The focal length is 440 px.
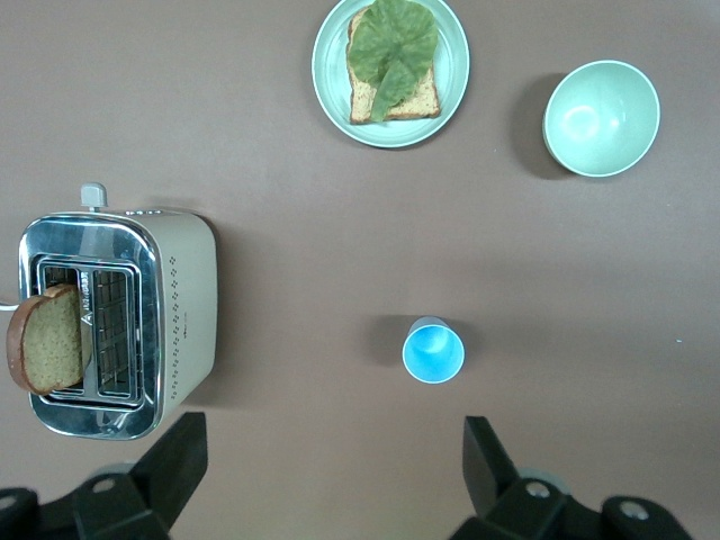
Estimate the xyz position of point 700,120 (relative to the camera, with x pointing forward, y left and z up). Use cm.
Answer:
(56.4, -43.9, 20.1)

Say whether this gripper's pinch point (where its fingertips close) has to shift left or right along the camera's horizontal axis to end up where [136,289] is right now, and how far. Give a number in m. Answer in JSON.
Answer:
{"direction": "left", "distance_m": 0.225}

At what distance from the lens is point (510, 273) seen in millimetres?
608

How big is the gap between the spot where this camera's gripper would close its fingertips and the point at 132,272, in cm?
36.8

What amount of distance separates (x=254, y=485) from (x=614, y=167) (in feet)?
2.255

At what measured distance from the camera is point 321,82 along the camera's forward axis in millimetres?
558

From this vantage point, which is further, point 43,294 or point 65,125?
point 65,125

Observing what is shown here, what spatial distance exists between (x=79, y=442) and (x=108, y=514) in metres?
0.734

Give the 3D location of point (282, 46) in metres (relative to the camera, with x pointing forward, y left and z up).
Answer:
(0.571, 0.106, 0.301)

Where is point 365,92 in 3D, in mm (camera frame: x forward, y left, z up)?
(552, -2, 231)

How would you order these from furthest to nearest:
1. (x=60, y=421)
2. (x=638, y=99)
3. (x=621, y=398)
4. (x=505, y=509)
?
1. (x=621, y=398)
2. (x=638, y=99)
3. (x=60, y=421)
4. (x=505, y=509)

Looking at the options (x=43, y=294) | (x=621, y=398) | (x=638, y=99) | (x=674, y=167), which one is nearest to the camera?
(x=43, y=294)

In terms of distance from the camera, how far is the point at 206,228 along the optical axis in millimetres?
589

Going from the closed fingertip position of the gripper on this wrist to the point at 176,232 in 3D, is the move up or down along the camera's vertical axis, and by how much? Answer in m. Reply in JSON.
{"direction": "up", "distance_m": 0.112}

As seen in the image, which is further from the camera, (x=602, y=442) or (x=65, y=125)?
(x=602, y=442)

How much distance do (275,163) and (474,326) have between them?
0.360 meters

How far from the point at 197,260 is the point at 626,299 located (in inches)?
22.90

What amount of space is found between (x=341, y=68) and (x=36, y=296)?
0.437 meters

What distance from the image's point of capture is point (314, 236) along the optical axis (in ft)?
2.005

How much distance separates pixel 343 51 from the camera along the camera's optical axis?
0.558 metres

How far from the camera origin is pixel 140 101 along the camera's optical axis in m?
0.589

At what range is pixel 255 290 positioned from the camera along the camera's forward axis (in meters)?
0.628

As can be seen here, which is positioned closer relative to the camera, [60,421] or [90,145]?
[60,421]

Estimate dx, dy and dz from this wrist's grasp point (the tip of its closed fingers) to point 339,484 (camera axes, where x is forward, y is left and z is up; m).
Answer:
(0.510, 0.028, -0.263)

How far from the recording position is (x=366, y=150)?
1.930ft

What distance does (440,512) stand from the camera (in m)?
0.675

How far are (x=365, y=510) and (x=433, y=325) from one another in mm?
334
